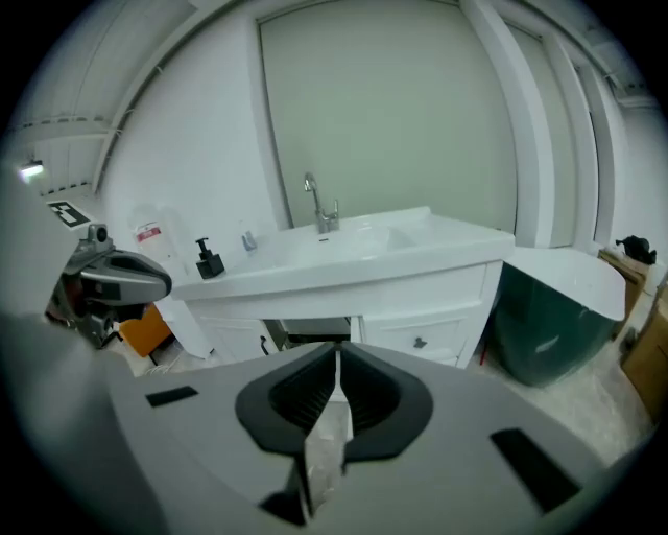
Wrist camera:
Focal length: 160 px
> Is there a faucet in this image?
Yes.
